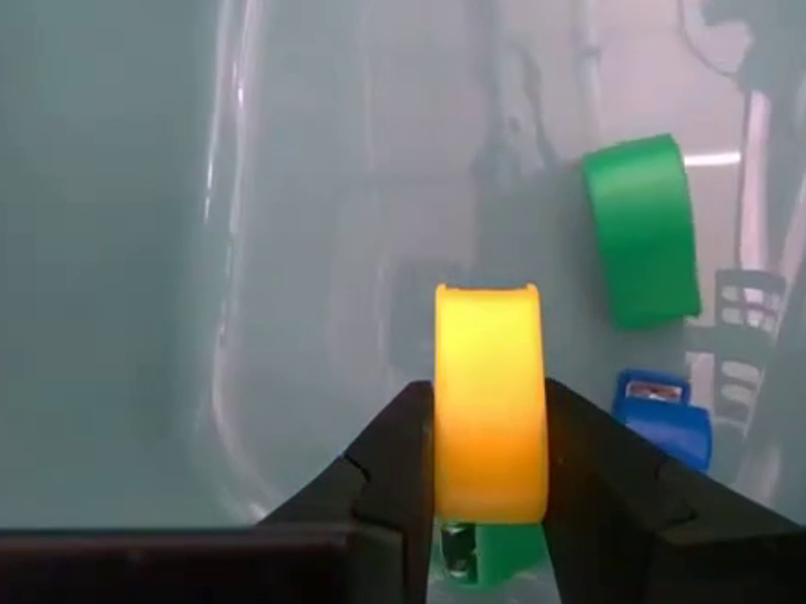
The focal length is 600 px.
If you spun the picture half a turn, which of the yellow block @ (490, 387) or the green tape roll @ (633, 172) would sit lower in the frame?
the green tape roll
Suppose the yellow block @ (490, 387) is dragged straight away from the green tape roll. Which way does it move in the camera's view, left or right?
left
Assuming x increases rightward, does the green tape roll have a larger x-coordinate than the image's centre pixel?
yes
